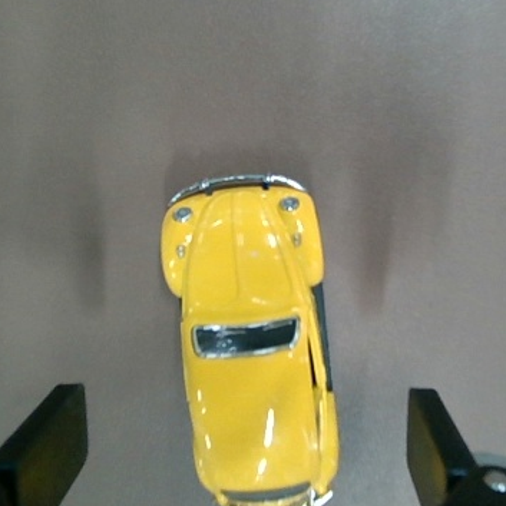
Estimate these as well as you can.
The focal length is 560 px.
Tell me how to nudge the arm so it's aiming right at the car. I need it in centimeters. Format: JSON Count right and down as positive.
=> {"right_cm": -0.2, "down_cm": -4.7}
